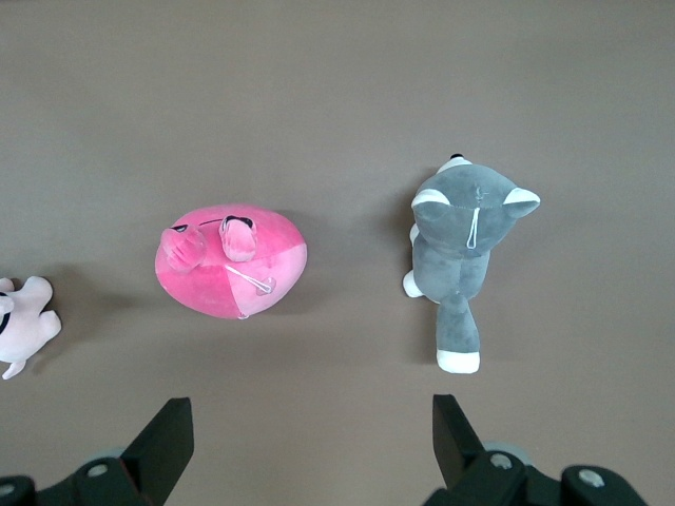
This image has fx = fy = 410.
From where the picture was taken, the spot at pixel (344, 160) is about sixty centimetres away.
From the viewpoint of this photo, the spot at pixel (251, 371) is sixty-two centimetres away.
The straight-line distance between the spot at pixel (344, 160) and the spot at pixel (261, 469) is forty-nine centimetres.
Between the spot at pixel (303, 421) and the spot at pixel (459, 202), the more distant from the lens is the spot at pixel (303, 421).
